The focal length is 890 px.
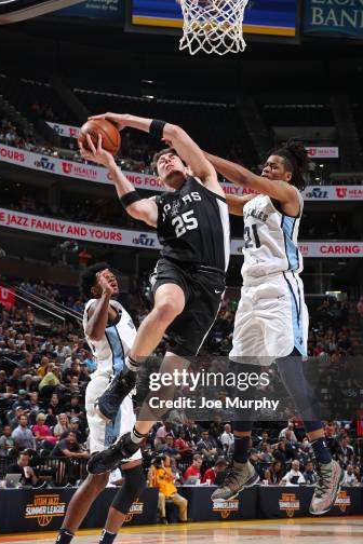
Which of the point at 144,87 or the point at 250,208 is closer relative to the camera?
the point at 250,208

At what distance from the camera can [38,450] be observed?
15.3m

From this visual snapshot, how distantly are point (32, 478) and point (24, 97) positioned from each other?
925 inches

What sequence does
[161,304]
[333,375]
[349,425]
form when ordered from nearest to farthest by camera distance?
[161,304] < [333,375] < [349,425]

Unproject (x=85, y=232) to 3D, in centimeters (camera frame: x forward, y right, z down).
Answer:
(3238, -346, -143)

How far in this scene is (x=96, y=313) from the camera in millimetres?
6889

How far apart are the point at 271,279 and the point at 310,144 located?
34.3 meters

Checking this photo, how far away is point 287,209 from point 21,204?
27.9 m

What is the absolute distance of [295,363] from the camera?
5.57 m

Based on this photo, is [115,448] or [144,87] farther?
[144,87]

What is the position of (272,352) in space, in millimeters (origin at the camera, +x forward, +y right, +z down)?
(5653, 578, 510)

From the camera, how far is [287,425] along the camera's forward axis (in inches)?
774

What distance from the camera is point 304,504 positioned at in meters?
19.8

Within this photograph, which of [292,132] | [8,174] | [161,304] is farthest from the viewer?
[292,132]

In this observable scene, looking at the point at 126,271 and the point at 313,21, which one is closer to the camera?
the point at 313,21

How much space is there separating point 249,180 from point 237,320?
1.07 meters

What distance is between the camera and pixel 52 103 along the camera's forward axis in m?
36.1

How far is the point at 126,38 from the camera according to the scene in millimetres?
37994

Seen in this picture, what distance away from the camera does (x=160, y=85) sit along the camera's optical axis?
39.6 meters

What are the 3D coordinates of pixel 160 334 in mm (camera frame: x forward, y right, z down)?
(5287, -125, 368)

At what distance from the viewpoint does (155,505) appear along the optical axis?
1644cm

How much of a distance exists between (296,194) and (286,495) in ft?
48.2

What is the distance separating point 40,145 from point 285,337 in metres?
28.2
